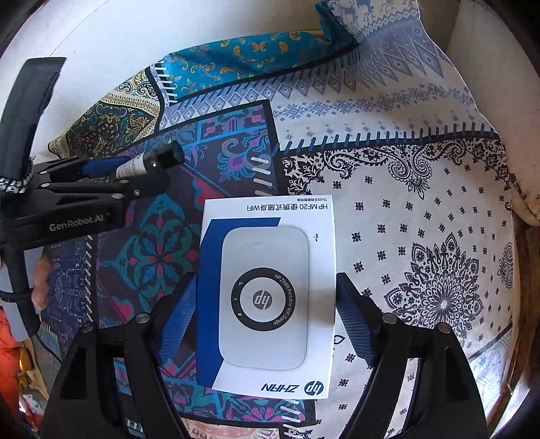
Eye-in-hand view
Tell me the distance from the camera to the point at <311, 80>.
A: 57.4 cm B: 9.7 cm C: 31.8 cm D: 17.6 cm
Answer:
D
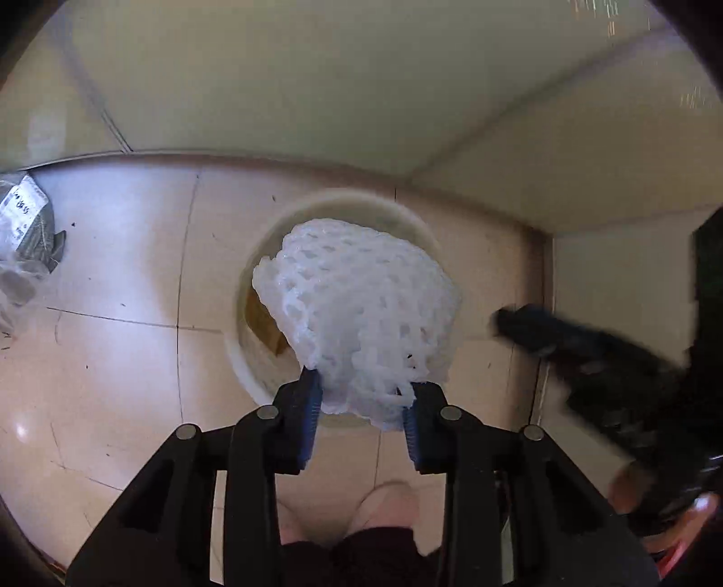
Tell me the distance from the camera to the point at <331, 340>.
A: 3.1 cm B: 5.7 cm C: 10.5 cm D: 1.7 cm
Answer:
C
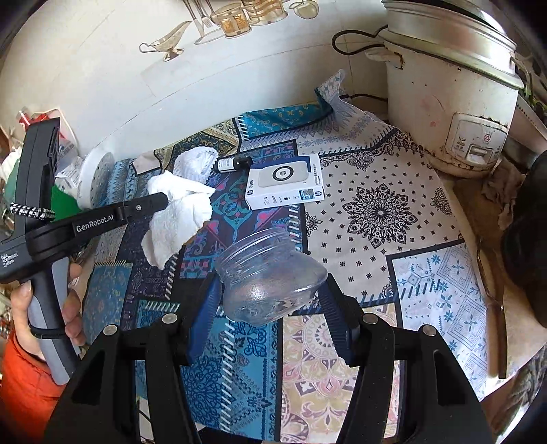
Tell me the distance from the camera to the point at <212, 52>.
A: 133.6 cm B: 81.7 cm C: 30.5 cm D: 49.9 cm
Answer:
C
